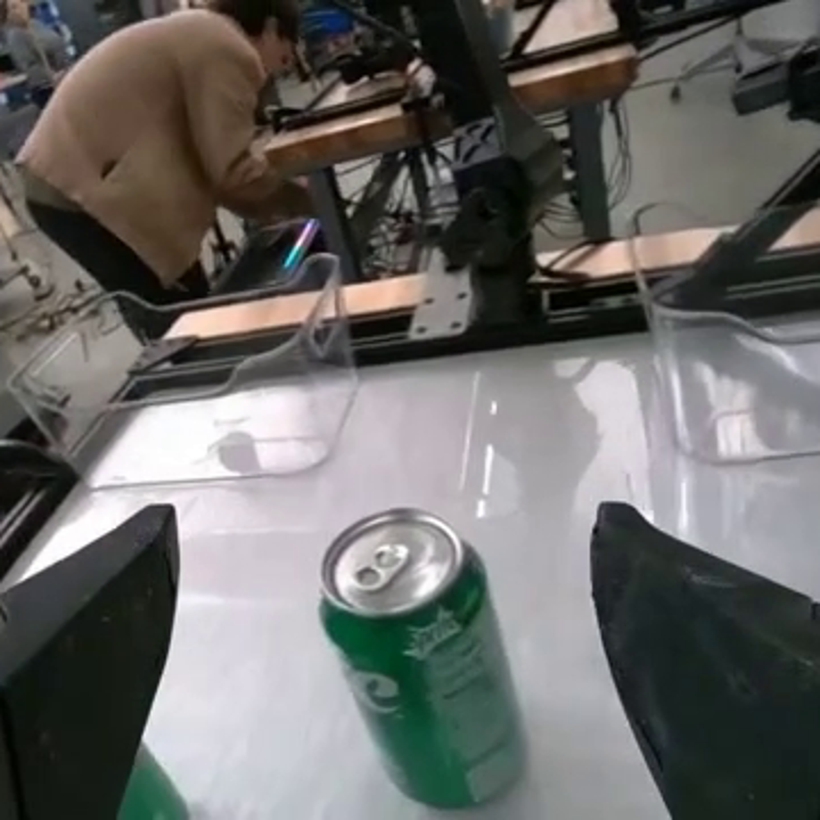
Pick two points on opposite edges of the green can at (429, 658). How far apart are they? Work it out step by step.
Real size ≈ 6.0 cm
Edge pixels: (347, 680), (501, 640)
Size in the image = √((501 - 347)² + (680 - 640)²) = 159 px
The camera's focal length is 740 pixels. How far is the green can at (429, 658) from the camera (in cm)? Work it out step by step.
Depth = focal length · real size / size in the image = 740 · 6.0 / 159 = 27.9 cm
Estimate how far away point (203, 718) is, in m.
0.401
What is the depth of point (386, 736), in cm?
28.9
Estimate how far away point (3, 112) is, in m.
5.022
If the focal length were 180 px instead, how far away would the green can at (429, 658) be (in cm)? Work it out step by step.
Depth = focal length · real size / size in the image = 180 · 6.0 / 159 = 6.8 cm
